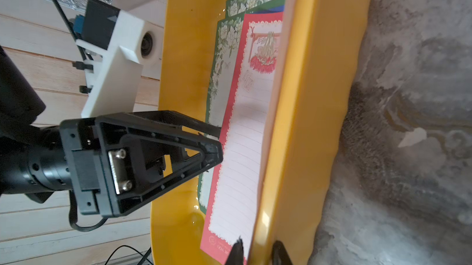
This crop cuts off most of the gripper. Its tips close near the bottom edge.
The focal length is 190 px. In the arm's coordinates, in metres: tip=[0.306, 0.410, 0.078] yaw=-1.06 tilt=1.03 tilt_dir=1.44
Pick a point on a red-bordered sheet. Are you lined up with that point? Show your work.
Red-bordered sheet: at (242, 167)
Going straight down, the gripper lands at: (334, 227)
Offset right in the image: about -0.087 m
Offset up in the image: about 0.036 m
Image right, in the arm's axes = (cos(yaw), sin(yaw)) = (cos(-1.06), sin(-1.06)) = (0.489, -0.872)
Image up, in the arm's axes = (-sin(yaw), cos(yaw)) = (0.872, 0.489)
Move = offset right * image right + offset up * image up = -0.087 * (0.489, -0.872) + 0.036 * (0.872, 0.489) = (-0.011, 0.093) m
Goal = tip + move = (0.306, 0.410) + (-0.011, 0.093) = (0.295, 0.503) m
Length of the move = sqrt((-0.011)^2 + 0.093^2) = 0.094 m
Lined up (within 0.02 m)? 0.094 >= 0.02, so no
